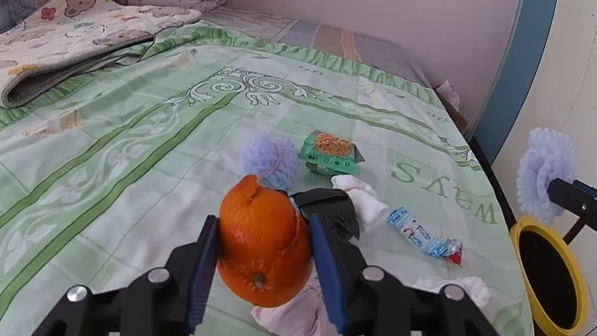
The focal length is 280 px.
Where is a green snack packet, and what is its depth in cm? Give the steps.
Pixel: (328, 154)
Edges: (302, 145), (358, 165)
Apparent size = sqrt((358 - 302)**2 + (165 - 145)**2) = 59 px
Actual size ~ 7.5 cm
Depth = focal length * actual size / apparent size = 280 * 7.5 / 59 = 35.6 cm
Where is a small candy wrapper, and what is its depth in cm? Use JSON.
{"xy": [434, 246], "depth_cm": 25.4}
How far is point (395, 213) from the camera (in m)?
0.293
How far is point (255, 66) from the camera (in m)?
0.678
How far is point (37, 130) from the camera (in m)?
0.326
